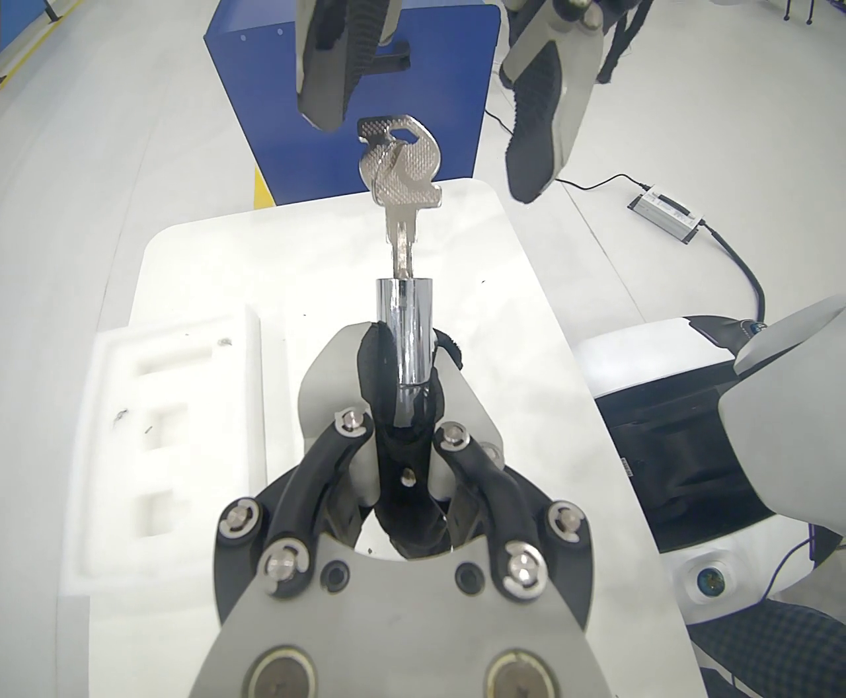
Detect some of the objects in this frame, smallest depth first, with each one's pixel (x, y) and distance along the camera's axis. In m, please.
white foam tray: [170, 433], 0.342 m
blue metal cabinet: [250, 43], 0.392 m
silver power adapter: [654, 205], 1.274 m

